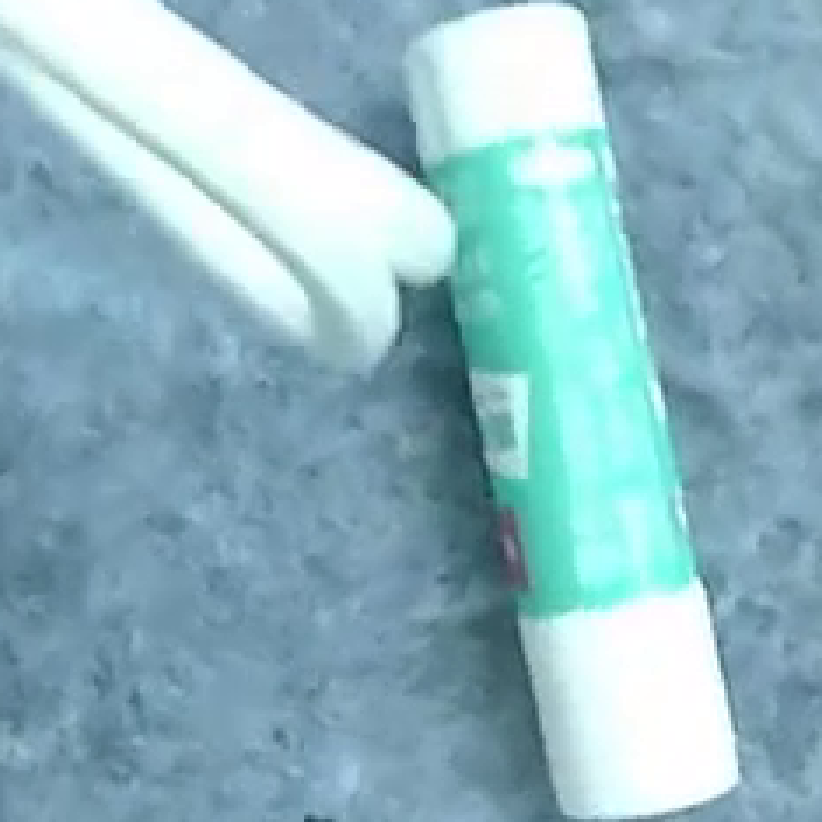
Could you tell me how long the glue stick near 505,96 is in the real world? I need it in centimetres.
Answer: Around 8.2cm long.
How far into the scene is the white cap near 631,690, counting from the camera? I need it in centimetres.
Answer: That's 16.0cm.
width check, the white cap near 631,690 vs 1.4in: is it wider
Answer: no
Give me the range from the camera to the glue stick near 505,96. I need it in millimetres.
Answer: Maybe 157mm.
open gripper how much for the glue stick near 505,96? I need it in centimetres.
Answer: Maybe 1.9cm.
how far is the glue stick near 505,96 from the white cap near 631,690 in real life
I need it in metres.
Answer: Looks like 0.061m.
